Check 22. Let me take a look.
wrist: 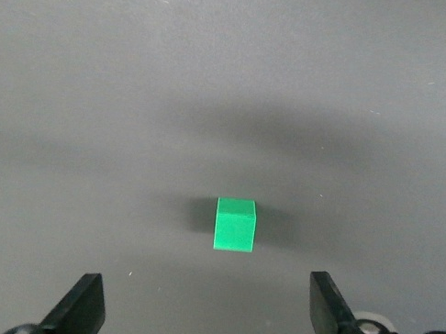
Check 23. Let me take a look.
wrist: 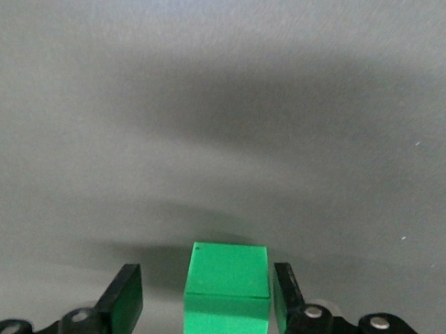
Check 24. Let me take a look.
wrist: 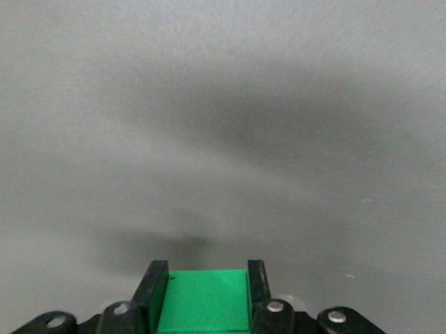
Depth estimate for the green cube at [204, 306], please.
Looks like 138 millimeters.
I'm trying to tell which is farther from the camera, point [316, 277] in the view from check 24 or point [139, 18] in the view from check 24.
point [316, 277] in the view from check 24
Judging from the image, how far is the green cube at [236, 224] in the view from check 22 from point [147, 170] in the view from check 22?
Estimated: 97 millimeters.
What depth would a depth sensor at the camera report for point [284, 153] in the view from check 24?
Close to 164 millimeters.
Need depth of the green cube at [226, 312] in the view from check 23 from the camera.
It's roughly 136 millimeters from the lens.
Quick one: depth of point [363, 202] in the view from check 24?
I'd say 171 millimeters.
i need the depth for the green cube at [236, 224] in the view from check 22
Approximately 306 millimeters.
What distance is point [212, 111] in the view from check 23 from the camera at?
Depth: 139 millimeters.
